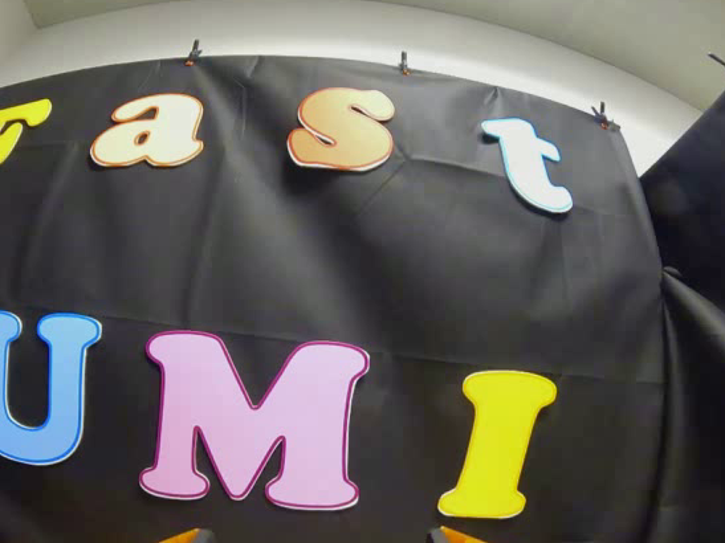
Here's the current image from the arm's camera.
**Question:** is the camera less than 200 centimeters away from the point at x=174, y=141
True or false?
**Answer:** True

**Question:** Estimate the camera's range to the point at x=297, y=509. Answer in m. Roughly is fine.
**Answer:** 0.56 meters

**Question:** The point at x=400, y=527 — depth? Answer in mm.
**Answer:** 579 millimeters

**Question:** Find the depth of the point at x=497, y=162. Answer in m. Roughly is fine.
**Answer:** 0.82 meters

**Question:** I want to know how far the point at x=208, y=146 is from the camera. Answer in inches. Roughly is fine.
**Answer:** 30 inches

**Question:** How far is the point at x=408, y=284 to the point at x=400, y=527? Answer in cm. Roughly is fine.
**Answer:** 46 centimeters

